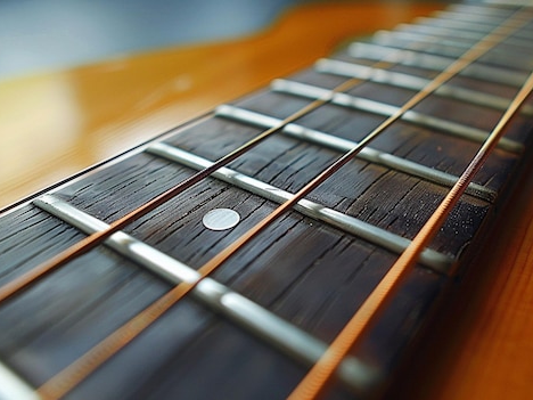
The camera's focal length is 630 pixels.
### Give me a length estimate for the fret wire seen at (x=211, y=294).
I'd say 49 millimetres.

### How far into the scene is the fret wire seen at (x=211, y=294), counting from the camera?
Depth: 82 millimetres.

